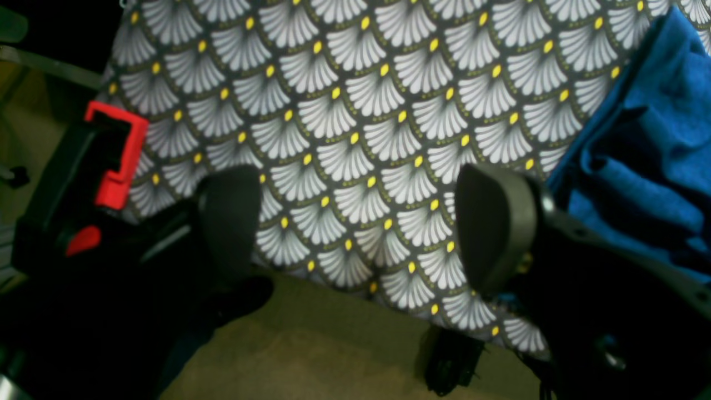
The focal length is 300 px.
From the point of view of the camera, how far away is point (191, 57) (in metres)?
0.164

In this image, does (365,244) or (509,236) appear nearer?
(509,236)

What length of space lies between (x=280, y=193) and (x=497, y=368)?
1.097 metres

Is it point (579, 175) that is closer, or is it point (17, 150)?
point (579, 175)

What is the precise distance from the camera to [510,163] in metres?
0.169

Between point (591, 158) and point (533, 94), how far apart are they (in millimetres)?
45

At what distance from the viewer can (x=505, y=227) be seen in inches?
2.73

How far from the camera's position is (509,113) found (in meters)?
0.166

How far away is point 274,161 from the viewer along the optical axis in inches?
6.73

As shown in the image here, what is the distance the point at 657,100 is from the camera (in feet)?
0.501

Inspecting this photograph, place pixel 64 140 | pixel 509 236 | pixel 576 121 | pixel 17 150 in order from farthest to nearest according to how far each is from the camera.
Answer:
pixel 17 150
pixel 576 121
pixel 64 140
pixel 509 236

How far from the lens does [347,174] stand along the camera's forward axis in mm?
171

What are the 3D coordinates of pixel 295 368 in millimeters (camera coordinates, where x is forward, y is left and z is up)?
(1041, 229, -573)

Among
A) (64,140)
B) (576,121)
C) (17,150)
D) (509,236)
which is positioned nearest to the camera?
(509,236)

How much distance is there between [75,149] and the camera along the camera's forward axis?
0.143 metres

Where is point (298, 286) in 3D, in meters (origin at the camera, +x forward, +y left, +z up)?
(1.013, 0.213, -0.282)

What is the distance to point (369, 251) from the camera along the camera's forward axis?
0.176 metres

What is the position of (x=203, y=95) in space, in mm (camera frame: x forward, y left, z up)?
(167, 88, 60)

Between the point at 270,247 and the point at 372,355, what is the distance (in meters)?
0.980

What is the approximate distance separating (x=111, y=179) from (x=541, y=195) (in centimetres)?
20.8

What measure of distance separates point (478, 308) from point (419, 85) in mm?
134

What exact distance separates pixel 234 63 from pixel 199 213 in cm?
12.8

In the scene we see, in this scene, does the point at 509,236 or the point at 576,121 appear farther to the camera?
the point at 576,121
